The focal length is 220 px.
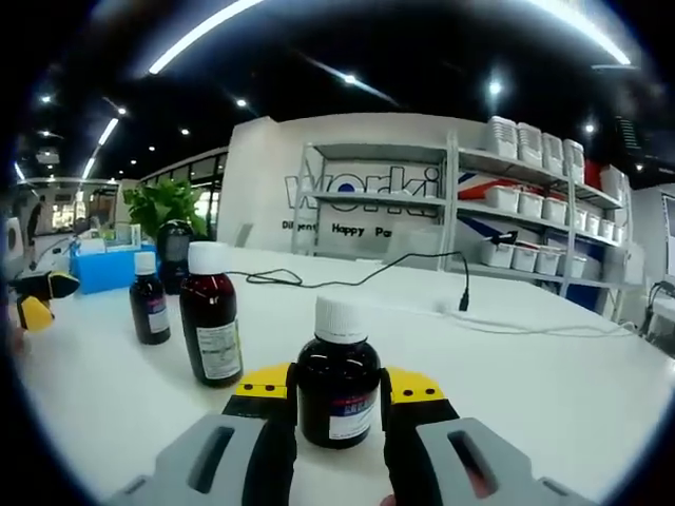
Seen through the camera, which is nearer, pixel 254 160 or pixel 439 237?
pixel 439 237

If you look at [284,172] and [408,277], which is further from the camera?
[284,172]

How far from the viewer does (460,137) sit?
2184 mm

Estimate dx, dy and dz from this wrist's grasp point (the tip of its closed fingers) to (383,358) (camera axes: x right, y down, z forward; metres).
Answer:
(0.029, 0.052, 0.096)

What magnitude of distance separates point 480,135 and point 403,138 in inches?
40.02

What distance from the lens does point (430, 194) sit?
2410mm

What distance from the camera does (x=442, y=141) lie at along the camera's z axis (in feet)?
7.433

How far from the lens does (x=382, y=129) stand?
2.470 metres

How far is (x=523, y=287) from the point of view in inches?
25.48

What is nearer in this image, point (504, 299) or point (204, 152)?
point (504, 299)

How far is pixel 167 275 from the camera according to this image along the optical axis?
318 millimetres

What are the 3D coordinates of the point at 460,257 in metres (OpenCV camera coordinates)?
(1.272, -0.030, 2.268)

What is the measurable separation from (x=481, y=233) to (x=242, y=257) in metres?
2.391

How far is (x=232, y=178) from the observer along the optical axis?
9.578ft

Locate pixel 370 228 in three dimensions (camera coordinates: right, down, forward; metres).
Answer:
(0.291, -0.384, 2.637)

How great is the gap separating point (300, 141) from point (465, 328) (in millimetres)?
3162

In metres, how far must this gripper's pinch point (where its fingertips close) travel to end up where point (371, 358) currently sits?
0.027

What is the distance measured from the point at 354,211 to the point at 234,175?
193.7cm

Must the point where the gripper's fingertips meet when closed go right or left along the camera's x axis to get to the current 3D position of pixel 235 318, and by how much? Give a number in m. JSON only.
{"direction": "left", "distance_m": 0.096}

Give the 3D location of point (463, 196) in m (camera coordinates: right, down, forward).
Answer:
(1.348, -0.735, 2.248)

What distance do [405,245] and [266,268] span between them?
1.321 m

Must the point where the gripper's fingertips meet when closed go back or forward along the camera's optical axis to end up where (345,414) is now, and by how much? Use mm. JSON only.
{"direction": "back", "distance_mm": 35}

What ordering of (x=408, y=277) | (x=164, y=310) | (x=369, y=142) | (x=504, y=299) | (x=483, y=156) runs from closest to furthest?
(x=164, y=310) < (x=504, y=299) < (x=408, y=277) < (x=483, y=156) < (x=369, y=142)

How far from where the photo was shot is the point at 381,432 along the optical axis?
0.119 m

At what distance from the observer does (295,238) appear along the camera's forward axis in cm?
227.6

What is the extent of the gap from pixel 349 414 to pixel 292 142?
131.02 inches

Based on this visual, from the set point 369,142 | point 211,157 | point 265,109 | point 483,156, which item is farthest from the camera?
point 211,157
